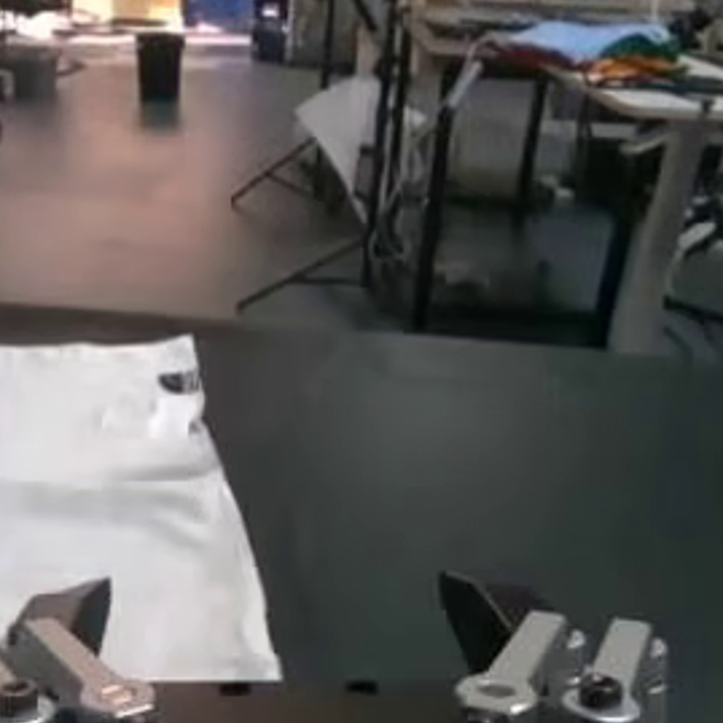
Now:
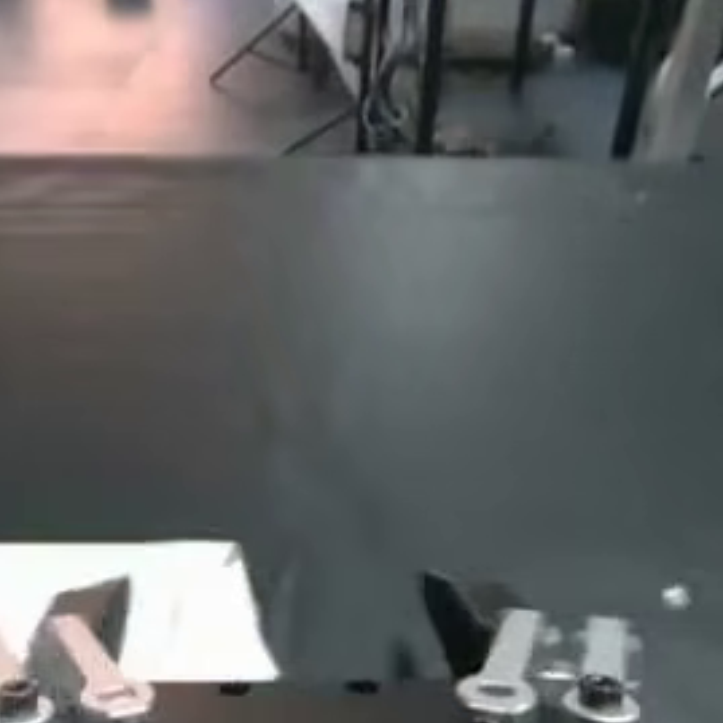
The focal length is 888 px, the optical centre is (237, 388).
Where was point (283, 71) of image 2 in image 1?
[299, 197]
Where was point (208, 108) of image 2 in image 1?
[226, 227]
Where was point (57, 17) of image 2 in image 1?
[91, 130]
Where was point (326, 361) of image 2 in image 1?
[295, 502]
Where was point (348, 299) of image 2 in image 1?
[316, 453]
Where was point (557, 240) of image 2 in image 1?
[483, 415]
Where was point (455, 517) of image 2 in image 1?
[373, 624]
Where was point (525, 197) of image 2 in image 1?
[465, 376]
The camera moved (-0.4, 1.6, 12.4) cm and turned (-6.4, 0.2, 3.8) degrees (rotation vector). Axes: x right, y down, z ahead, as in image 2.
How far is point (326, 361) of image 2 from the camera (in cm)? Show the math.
Same point in image 1: (295, 502)
Lens distortion: small
With the camera's turn undone = (295, 502) rotated by (6.4, -0.2, -3.8) degrees = (296, 398)
Disparity in y = 398 - 361 = 37 px
Pixels from centre = 398 - 388 = 10 px
Depth = (focal length × move down - pixels from centre × move ahead) / disparity = (888 × 1.6 - 10 × 12.4) / 37 = (1420.8 - 124) / 37 = 1296.8 / 37 = 35.0 cm
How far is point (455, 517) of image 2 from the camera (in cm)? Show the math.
Same point in image 1: (373, 624)
Lens distortion: small
With the camera's turn undone = (373, 624) rotated by (6.4, -0.2, -3.8) degrees = (379, 511)
Disparity in x = 379 - 455 = -76 px
Pixels from centre = 379 - 237 = 142 px
Depth = (focal length × move right - pixels from centre × move ahead) / disparity = (888 × (-0.4) - 142 × 12.4) / (-76) = (-355.2 - 1760.8) / (-76) = -2116 / (-76) = 27.8 cm
